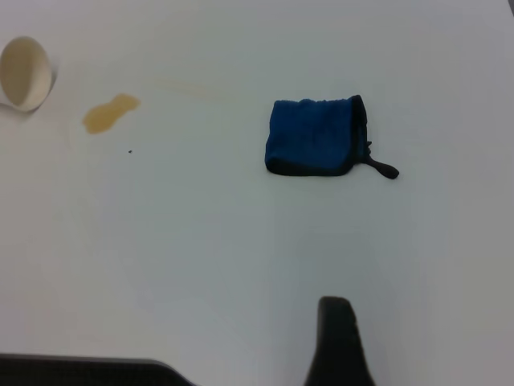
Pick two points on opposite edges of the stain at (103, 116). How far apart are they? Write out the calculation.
Real size ≈ 7.5 cm
Edge pixels: (85, 126), (137, 99)
Size in pixels = sqrt((137 - 85)^2 + (126 - 99)^2) = 59 px
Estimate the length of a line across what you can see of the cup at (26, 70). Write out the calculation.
Real size ≈ 9.5 cm
Edge pixels: (26, 37), (26, 111)
Size in pixels = 111 - 37 = 74 px
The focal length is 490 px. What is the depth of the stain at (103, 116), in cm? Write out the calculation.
Distance = focal length * real size / size in pixels = 490 * 7.5 / 59 = 62.3 cm
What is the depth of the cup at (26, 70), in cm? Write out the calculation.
Distance = focal length * real size / size in pixels = 490 * 9.5 / 74 = 62.9 cm
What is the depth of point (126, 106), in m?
0.636
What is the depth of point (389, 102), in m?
0.625
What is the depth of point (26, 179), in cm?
57.9
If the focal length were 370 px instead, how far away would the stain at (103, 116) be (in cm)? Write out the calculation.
Distance = focal length * real size / size in pixels = 370 * 7.5 / 59 = 47.0 cm
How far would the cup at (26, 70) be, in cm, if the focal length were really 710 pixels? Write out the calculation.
Distance = focal length * real size / size in pixels = 710 * 9.5 / 74 = 91.1 cm
